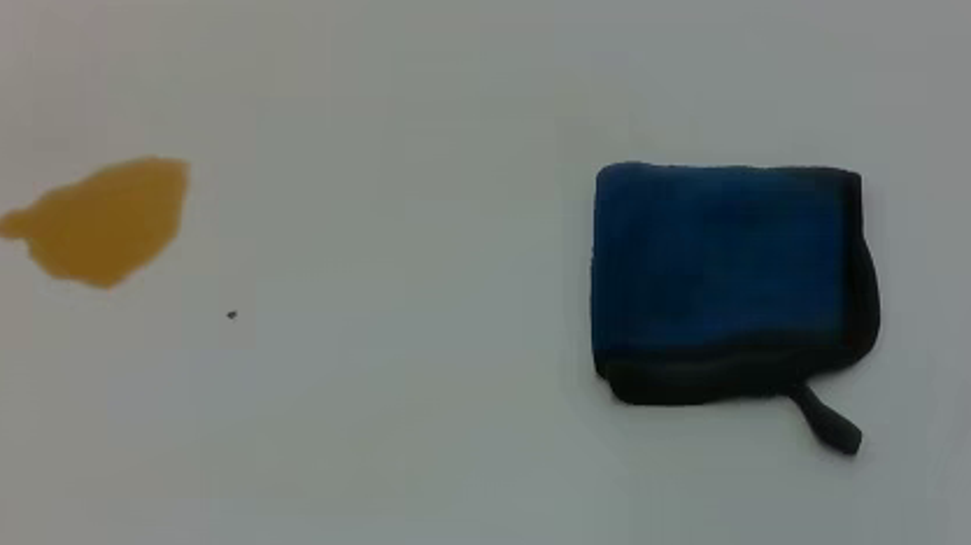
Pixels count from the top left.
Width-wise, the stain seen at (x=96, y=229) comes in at 2.8 inches.
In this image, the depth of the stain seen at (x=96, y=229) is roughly 24.4 inches.
